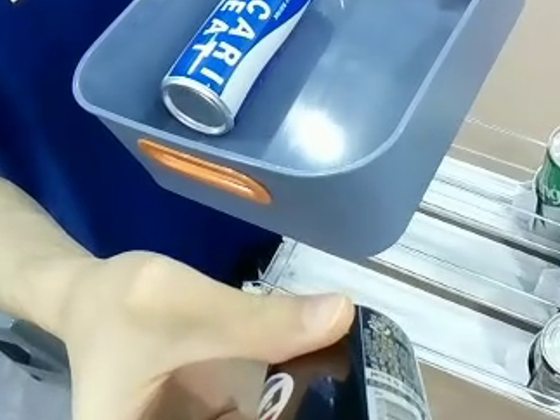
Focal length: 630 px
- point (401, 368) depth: 156 millimetres
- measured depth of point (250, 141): 404 millimetres
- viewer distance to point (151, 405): 219 millimetres
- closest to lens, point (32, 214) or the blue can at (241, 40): point (32, 214)
